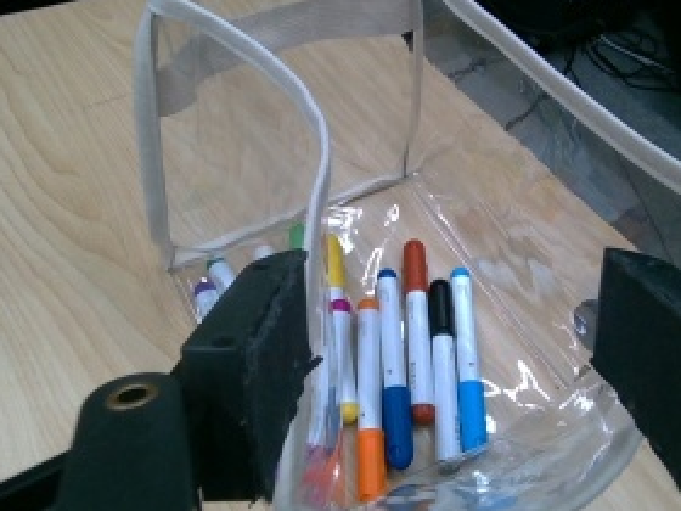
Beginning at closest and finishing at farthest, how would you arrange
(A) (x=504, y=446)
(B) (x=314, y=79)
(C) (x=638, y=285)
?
(C) (x=638, y=285)
(A) (x=504, y=446)
(B) (x=314, y=79)

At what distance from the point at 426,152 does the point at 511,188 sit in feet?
0.267

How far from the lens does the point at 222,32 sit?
21.2 centimetres

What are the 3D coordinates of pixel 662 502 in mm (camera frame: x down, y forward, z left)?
(153, 303, -198)

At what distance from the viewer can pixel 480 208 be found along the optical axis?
0.429m

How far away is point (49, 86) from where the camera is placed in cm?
47.8

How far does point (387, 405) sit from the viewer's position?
319 mm

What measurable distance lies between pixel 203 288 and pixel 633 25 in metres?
2.013

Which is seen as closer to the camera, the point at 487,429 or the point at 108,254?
the point at 487,429

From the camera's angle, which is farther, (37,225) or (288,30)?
(37,225)

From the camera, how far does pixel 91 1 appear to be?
0.550 meters

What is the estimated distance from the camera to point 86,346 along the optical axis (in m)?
0.348

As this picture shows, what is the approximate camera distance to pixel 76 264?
381 mm

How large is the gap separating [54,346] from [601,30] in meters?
1.931

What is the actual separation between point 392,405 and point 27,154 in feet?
1.105

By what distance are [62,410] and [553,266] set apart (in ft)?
1.128

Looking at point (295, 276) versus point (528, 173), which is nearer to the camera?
point (295, 276)

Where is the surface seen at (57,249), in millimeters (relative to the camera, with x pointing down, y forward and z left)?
(-4, 387, 191)

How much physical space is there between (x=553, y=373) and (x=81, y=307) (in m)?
0.315

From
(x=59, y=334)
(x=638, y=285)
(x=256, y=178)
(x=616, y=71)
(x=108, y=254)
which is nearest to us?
(x=638, y=285)

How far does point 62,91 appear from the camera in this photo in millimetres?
475

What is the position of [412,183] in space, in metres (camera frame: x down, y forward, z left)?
(-0.060, 0.439, -0.061)

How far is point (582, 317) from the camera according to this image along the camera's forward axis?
375 mm
